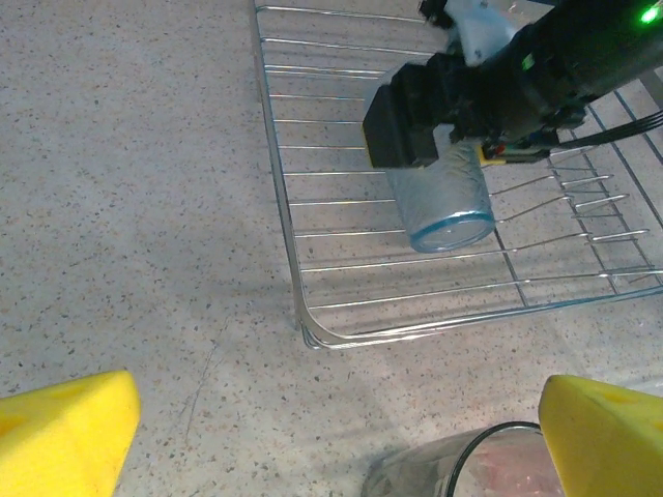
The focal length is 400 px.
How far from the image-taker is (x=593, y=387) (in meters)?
0.080

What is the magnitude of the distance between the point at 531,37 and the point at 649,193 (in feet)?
1.321

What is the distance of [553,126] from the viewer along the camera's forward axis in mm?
242

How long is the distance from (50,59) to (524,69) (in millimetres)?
398

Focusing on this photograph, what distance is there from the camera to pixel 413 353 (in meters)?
0.324

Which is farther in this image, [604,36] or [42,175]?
[42,175]

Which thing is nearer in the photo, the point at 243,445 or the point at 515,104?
the point at 515,104

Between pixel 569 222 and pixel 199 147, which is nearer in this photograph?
pixel 199 147

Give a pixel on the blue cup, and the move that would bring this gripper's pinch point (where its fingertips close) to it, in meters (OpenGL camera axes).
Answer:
(443, 202), offset (0.074, 0.065, -0.175)

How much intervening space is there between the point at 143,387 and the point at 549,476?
9.37 inches

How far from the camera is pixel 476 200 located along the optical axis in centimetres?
26.7

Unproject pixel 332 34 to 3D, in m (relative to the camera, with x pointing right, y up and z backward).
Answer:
(0.001, 0.256, -0.480)

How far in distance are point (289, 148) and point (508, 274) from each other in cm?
24.1

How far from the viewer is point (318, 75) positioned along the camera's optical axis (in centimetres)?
44.3

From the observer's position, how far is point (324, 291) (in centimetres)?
32.9

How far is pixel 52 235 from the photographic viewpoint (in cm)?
29.5

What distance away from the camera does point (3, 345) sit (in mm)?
257

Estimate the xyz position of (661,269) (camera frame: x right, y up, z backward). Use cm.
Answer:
(36.4, -2.4, -43.9)
